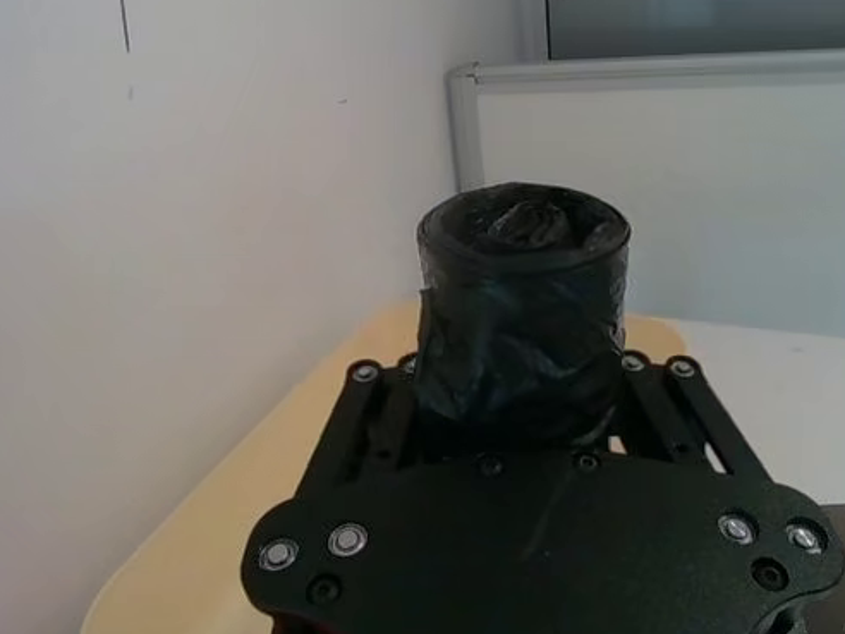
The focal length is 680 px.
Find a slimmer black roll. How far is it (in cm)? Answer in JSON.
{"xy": [524, 262], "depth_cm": 12.9}
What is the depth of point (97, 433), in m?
0.38
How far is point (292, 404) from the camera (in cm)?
51.1
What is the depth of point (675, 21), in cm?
103.1
